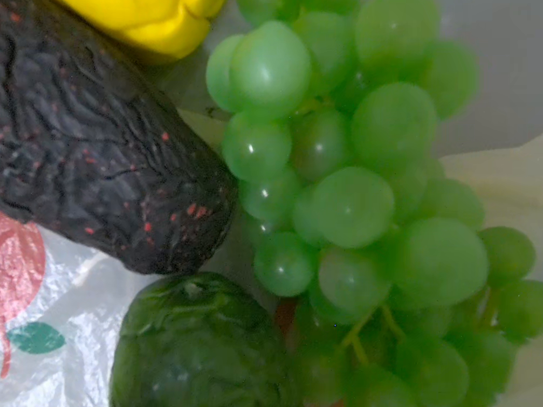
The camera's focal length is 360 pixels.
The camera is separated from the dark green wrinkled fruit located at (203,365) by 8.2 cm.
The distance from the green grapes located at (361,180) to the dark green wrinkled fruit located at (203,365) is 5.4 cm.
Relative to the camera, the spot at (74,371) sits at a depth of 11.6 cm.
The range from the camera to the green grapes located at (361,180) is 8.8 cm.
From where the picture was taken, the spot at (41,20) is about 7.3 cm away.
Measured from the camera, the spot at (163,173) is 8.3 cm away.
The direct distance between the spot at (108,67) and the spot at (41,20) works out to 1.6 cm.
